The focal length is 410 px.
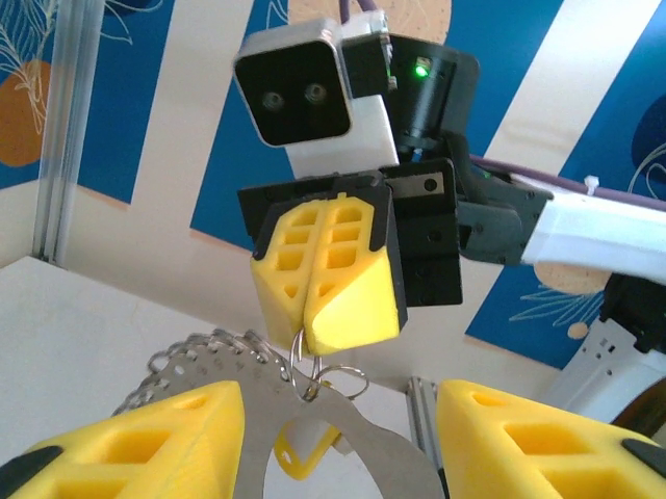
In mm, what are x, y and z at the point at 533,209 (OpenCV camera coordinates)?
(133, -26, 271)

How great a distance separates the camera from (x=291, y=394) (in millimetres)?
133

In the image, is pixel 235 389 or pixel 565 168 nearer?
pixel 235 389

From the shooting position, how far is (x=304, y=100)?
0.533 ft

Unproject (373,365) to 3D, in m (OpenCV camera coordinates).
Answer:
(0.077, 0.229, 0.804)

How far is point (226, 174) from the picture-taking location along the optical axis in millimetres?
691

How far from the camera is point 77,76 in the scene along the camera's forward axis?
633 millimetres

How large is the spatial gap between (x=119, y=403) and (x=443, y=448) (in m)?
0.532

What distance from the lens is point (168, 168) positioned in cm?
69.4

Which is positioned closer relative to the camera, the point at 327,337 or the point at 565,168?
the point at 327,337

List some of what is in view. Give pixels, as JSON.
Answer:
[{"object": "keyring", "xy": [355, 431]}, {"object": "key", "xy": [300, 453]}]

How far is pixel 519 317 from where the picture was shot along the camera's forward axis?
0.749m

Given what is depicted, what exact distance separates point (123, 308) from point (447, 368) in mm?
599

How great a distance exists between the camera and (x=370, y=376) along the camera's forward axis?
2.663 ft

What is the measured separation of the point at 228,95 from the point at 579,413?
63.2 centimetres

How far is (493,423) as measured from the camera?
7.0 cm

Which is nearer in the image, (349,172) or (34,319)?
(349,172)

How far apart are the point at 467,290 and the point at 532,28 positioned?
425 mm
